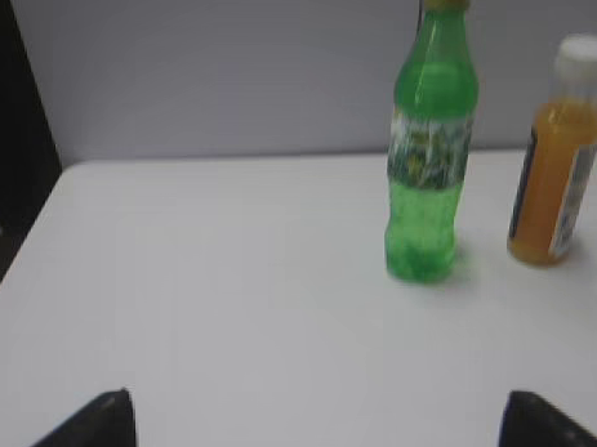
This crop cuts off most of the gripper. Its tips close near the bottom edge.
Does the bottle near (436, 88) lie on the left-hand or right-hand side of the gripper?
Right

Along the approach vector, what's the offset from the TCP to the bottle near (436, 88), in centimeters?
36.4cm

